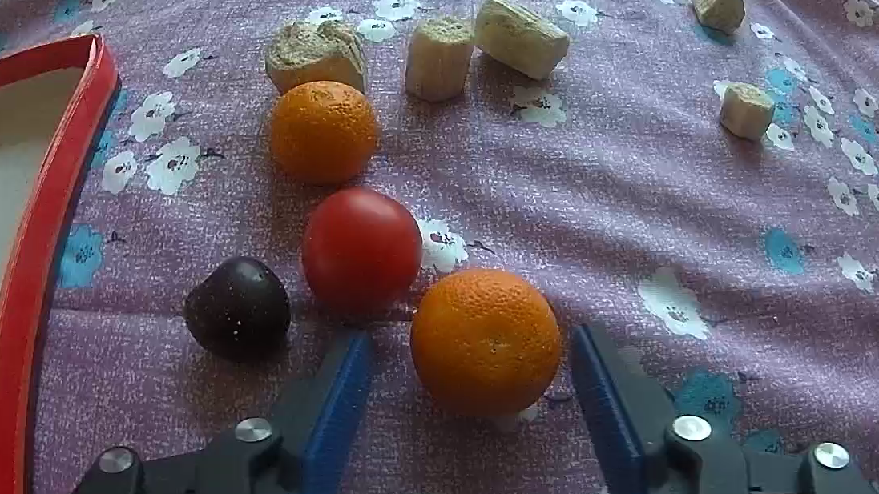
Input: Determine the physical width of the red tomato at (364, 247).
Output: I'd estimate 0.031 metres.
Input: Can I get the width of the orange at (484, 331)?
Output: About 0.034 metres.
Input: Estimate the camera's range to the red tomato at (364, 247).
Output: Approximately 0.121 metres.
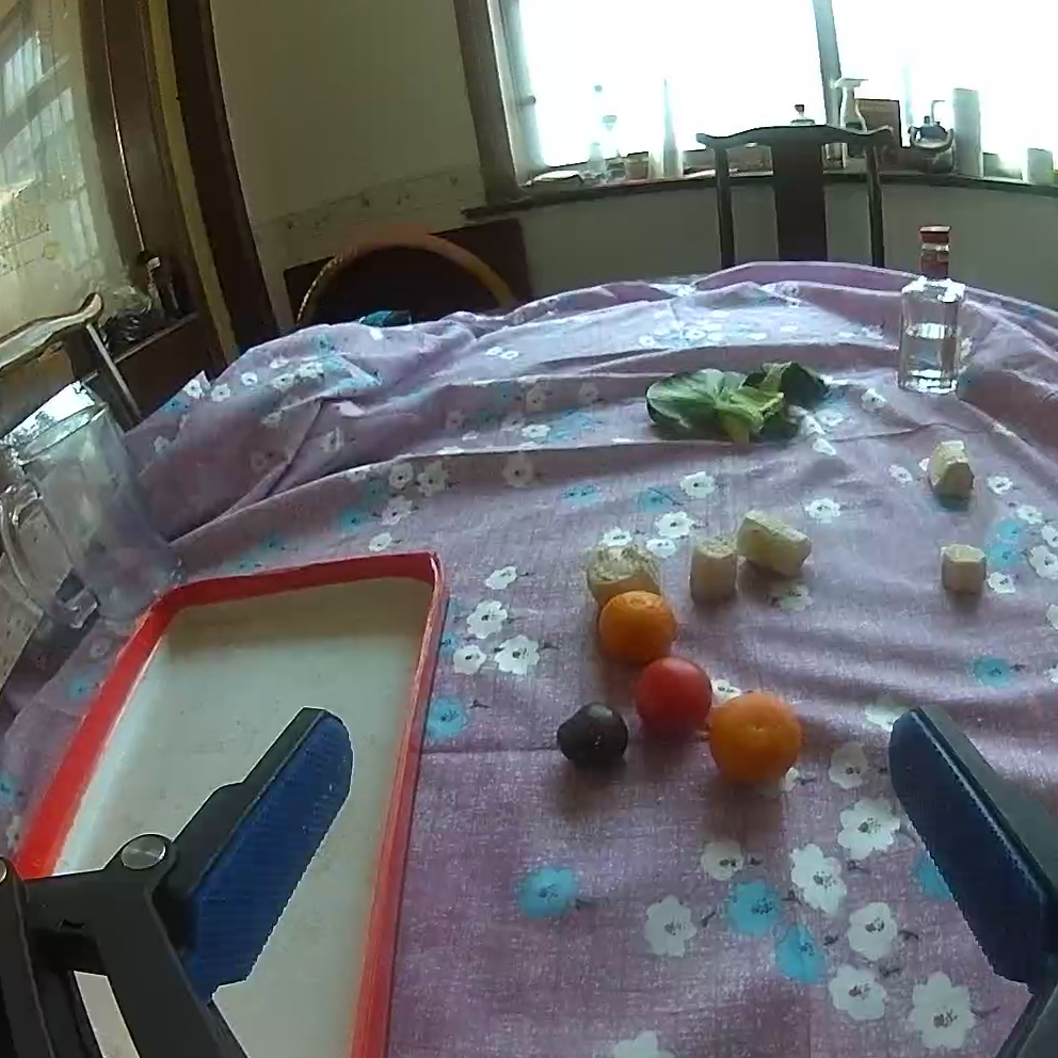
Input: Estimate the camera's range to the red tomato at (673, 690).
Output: Approximately 0.261 metres.
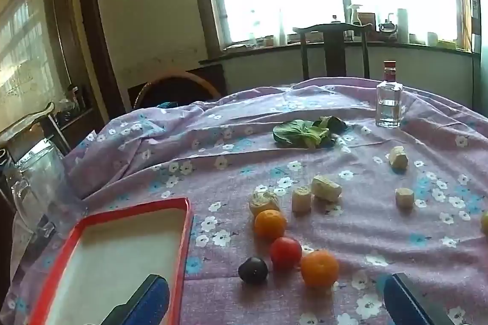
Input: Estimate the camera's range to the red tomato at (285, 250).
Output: Approximately 0.254 metres.
